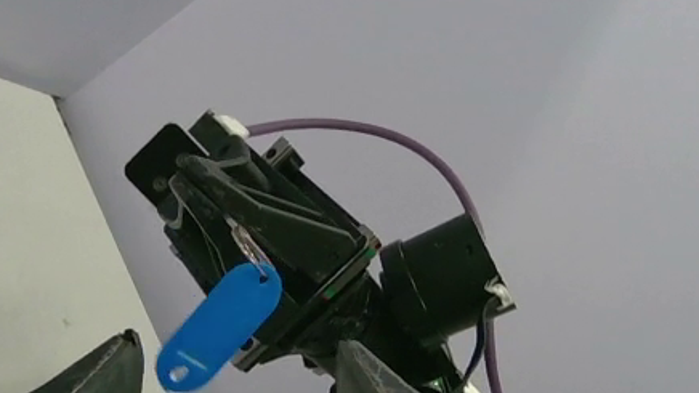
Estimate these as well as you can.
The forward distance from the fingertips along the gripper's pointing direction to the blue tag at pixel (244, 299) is 2.3 centimetres.
